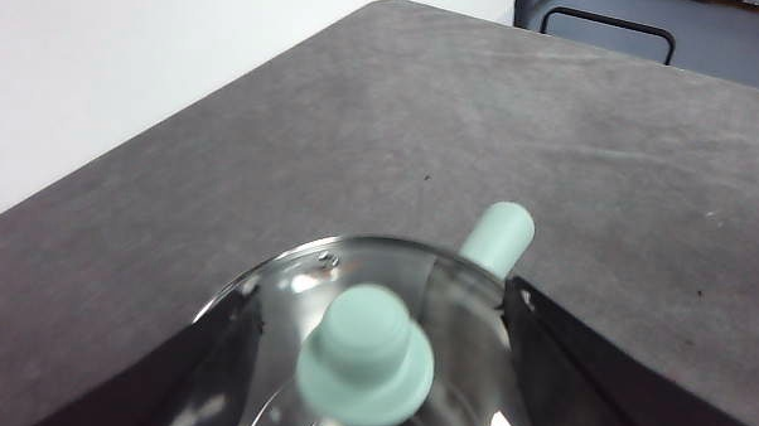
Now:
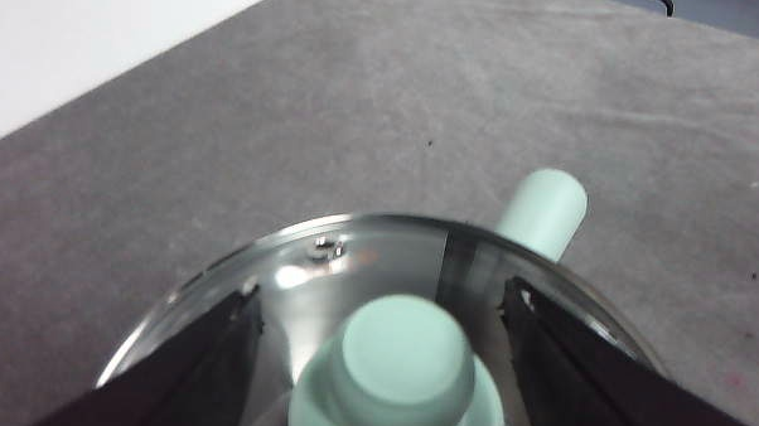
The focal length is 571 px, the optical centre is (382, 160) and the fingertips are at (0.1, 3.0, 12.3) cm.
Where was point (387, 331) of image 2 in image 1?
[356, 306]
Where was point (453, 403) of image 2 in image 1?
[395, 347]
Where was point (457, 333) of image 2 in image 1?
[400, 307]
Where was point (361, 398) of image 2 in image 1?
[338, 344]
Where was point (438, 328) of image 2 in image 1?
[388, 304]
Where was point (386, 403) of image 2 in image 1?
[353, 347]
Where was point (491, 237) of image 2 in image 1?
[447, 255]
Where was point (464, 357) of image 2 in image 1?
[404, 321]
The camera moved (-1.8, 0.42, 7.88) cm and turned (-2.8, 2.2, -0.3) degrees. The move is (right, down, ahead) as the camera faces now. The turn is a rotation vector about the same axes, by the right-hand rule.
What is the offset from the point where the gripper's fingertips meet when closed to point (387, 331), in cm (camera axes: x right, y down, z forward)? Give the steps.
Same point in image 1: (356, 306)
Lens distortion: small
Corrected for the turn = (356, 306) rotated by (2.8, -2.2, 0.3) degrees = (334, 277)
Disparity in y = 277 − 331 = -54 px
Pixels from centre = 277 − 160 = 117 px
Depth = (focal length × move down − pixels from centre × move ahead) ÷ disparity = (571 × 0.42 − 117 × 7.88) ÷ (-54) = (239.82 − 921.96) ÷ (-54) = -682.14 ÷ (-54) = 12.6 cm
Right of the camera = (x − centre x) × depth ÷ focal length = (387 − 382) × 12.6 ÷ 571 = 0.1 cm
Down from the camera = (y − centre y) × depth ÷ focal length = (331 − 160) × 12.6 ÷ 571 = 3.8 cm
From the fingertips = (right, down, depth) − fingertips = (0.1, 3.8, 12.6) − (0.1, 3.0, 12.3) = (0.0, 0.8, 0.3) cm
Is that point where the fingertips would close? yes
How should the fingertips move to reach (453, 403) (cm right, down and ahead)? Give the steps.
Same point in image 1: (395, 347)
Lens distortion: small
Corrected for the turn = (395, 347) rotated by (2.8, -2.2, 0.3) degrees = (372, 317)
Disparity in y = 317 − 403 = -86 px
Pixels from centre = 317 − 160 = 157 px
Depth = (focal length × move down − pixels from centre × move ahead) ÷ disparity = (571 × 0.42 − 157 × 7.88) ÷ (-86) = (239.82 − 1237.16) ÷ (-86) = -997.34 ÷ (-86) = 11.6 cm
Right of the camera = (x − centre x) × depth ÷ focal length = (453 − 382) × 11.6 ÷ 571 = 1.4 cm
Down from the camera = (y − centre y) × depth ÷ focal length = (403 − 160) × 11.6 ÷ 571 = 4.9 cm
From the fingertips = (right, down, depth) − fingertips = (1.4, 4.9, 11.6) − (0.1, 3.0, 12.3) = (1.3, 1.9, -0.7) cm
Is that point where the fingertips would close? maybe
